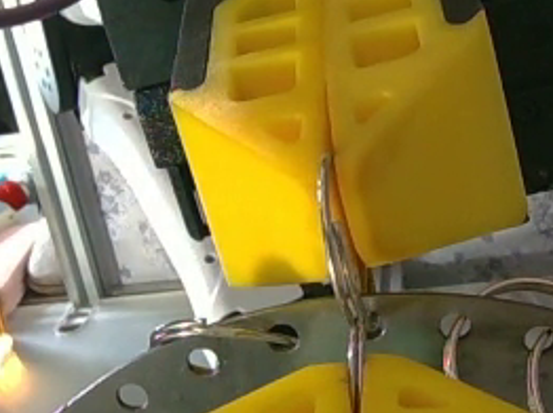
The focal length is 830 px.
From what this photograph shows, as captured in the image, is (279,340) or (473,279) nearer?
(279,340)

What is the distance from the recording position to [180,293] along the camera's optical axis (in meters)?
0.790

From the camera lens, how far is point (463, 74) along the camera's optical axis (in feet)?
0.372

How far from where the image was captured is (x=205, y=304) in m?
0.444

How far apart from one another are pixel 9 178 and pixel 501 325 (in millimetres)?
1051

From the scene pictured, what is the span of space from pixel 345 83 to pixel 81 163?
692mm

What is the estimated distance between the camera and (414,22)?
12.2 centimetres

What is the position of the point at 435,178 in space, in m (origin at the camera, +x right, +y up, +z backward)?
(0.022, 0.004, -0.112)

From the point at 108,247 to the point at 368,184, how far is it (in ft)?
2.401

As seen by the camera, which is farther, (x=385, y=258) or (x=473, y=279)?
(x=473, y=279)

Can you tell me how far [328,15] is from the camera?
0.131 metres

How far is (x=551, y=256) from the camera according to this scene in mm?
752

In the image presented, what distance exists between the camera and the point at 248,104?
0.119 metres

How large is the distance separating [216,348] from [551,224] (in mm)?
674

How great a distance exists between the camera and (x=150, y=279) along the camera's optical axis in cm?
82.2

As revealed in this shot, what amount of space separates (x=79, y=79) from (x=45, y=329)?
0.338 meters

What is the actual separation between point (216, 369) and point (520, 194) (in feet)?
0.167

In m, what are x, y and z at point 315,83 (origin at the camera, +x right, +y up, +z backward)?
(0.006, 0.018, -0.119)

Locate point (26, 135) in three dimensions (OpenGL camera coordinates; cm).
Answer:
(-22.1, 6.5, -75.1)

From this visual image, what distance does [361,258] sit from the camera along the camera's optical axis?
10.8 centimetres
